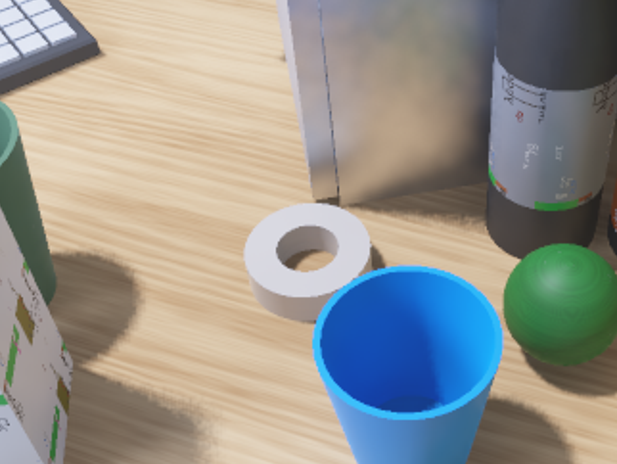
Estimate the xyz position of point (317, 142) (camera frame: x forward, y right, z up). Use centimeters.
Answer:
(50.8, 0.5, 4.7)

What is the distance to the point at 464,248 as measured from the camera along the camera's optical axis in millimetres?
507

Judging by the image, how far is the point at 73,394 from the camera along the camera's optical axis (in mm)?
469

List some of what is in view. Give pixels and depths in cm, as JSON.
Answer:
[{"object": "ball", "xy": [564, 303], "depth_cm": 41.2}, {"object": "bottle", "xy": [562, 35], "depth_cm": 39.2}]

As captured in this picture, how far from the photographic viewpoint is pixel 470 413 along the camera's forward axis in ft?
1.19

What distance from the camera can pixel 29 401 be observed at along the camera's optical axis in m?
0.41

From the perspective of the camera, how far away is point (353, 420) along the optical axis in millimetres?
366

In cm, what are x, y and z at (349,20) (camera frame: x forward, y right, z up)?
(44.9, 2.0, 9.9)

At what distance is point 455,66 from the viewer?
1.562ft

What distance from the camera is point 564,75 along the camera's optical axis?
0.40 m

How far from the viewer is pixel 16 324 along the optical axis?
0.40m
